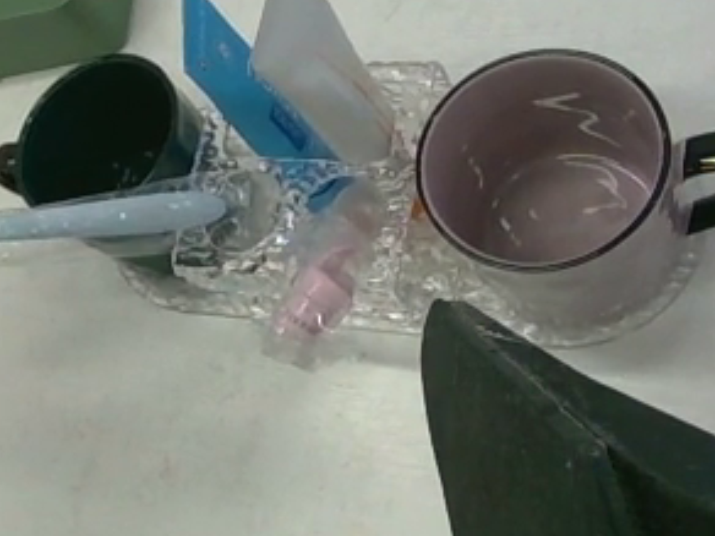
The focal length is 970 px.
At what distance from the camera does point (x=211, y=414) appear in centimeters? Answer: ~46.4cm.
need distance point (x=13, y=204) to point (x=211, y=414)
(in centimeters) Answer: ~19.2cm.
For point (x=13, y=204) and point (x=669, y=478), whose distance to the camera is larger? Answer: Point (x=13, y=204).
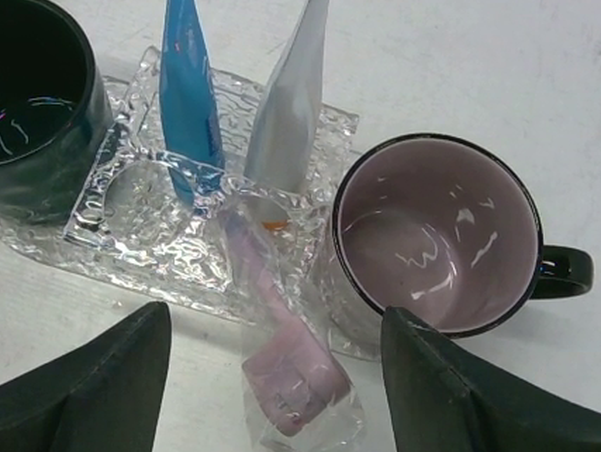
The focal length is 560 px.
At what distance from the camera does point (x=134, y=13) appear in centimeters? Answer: ~35.0cm.
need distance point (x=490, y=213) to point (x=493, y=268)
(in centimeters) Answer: ~2.6cm.
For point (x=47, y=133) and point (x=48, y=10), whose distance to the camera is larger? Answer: Point (x=47, y=133).
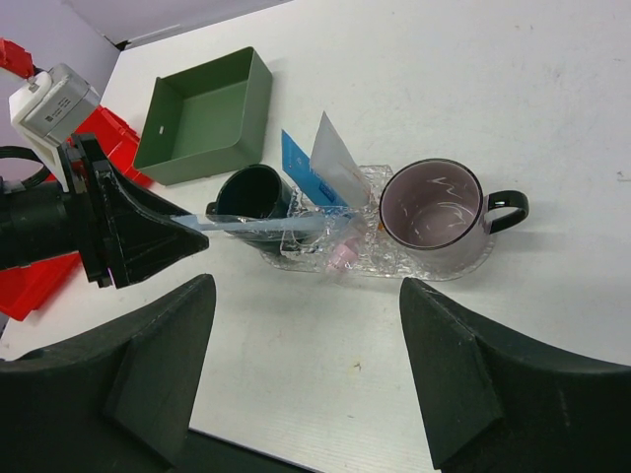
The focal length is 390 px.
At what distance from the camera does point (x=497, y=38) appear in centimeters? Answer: ~47.2cm.
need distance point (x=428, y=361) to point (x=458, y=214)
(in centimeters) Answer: ~31.3cm.
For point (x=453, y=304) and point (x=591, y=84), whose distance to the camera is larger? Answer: Point (x=591, y=84).
